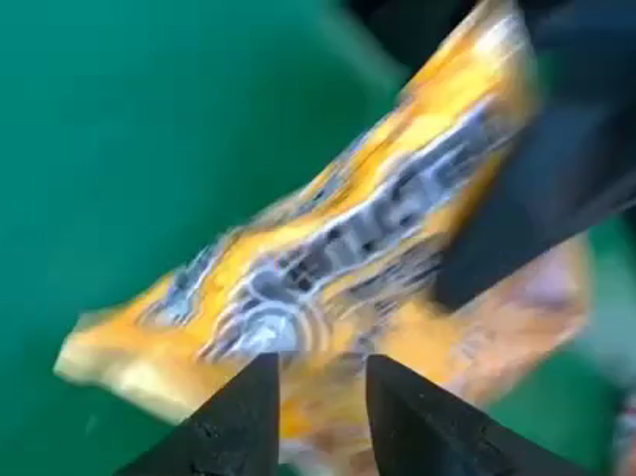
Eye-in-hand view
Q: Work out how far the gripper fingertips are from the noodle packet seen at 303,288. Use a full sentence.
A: From the end effector fingertips to the noodle packet seen at 303,288 it is 2.0 centimeters.
